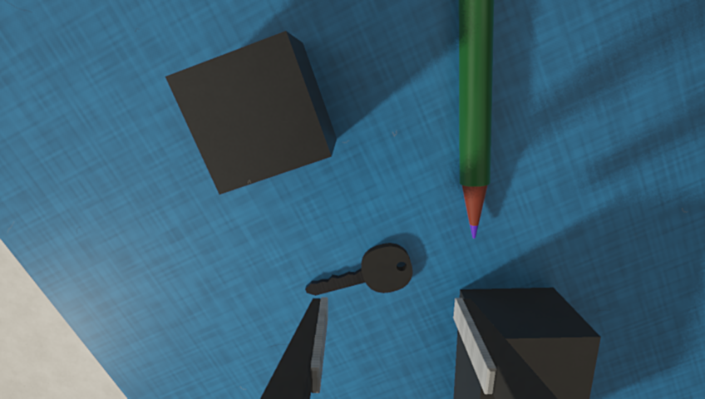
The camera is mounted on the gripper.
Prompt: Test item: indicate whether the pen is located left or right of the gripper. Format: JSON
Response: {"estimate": "right"}

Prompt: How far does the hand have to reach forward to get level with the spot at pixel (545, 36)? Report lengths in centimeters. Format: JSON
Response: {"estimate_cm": 3.0}

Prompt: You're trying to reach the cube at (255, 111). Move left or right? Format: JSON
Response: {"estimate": "left"}

